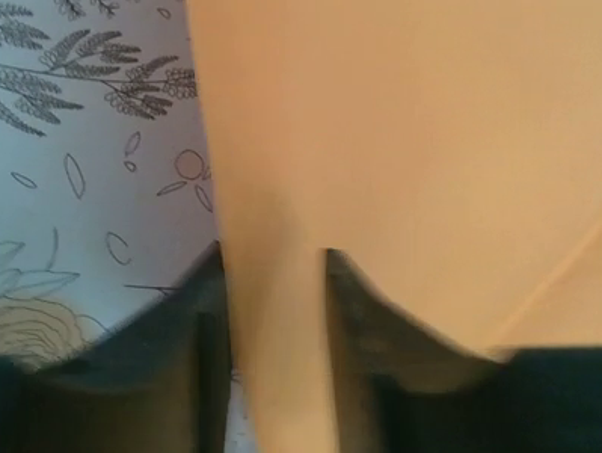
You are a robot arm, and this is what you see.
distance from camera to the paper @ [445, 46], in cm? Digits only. 23.1
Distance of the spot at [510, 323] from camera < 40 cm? yep
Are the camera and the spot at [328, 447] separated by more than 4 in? yep
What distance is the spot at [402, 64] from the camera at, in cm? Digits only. 22.5
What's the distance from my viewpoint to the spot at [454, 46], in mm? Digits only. 232
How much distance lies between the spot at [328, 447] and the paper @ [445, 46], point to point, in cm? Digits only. 15.6
